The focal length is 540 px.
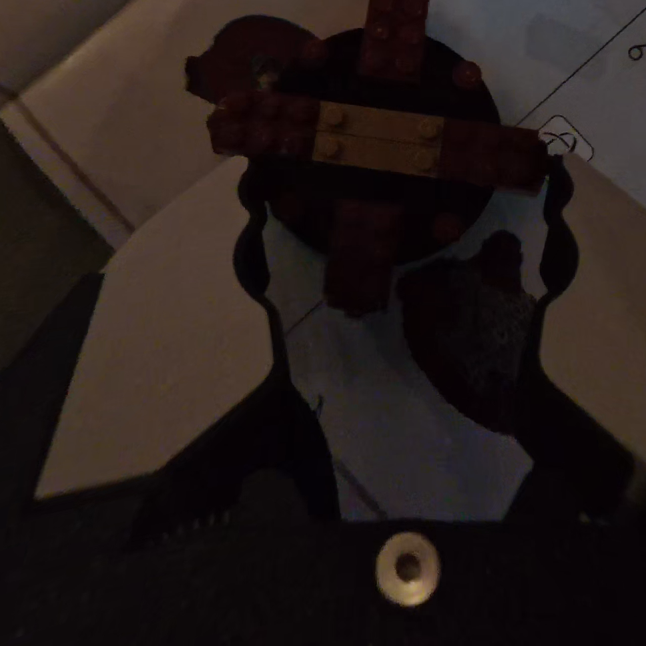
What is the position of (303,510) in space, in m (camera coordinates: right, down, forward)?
(-0.001, 0.019, 0.065)

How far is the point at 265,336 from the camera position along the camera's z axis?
3.23 inches

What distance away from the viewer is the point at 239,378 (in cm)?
7.7

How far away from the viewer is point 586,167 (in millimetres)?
104

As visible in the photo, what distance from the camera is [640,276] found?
8.1cm

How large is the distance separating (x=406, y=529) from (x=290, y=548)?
1.1 cm

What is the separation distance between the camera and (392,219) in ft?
0.423

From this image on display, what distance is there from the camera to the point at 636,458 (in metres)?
0.062

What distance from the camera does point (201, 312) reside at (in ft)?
0.284

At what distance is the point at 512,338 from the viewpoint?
14.8 centimetres

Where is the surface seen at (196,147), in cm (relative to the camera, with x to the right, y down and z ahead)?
(-3.5, -5.1, 15.2)

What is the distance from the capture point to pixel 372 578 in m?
0.056

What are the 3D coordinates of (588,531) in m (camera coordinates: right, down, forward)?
(0.026, 0.020, 0.055)
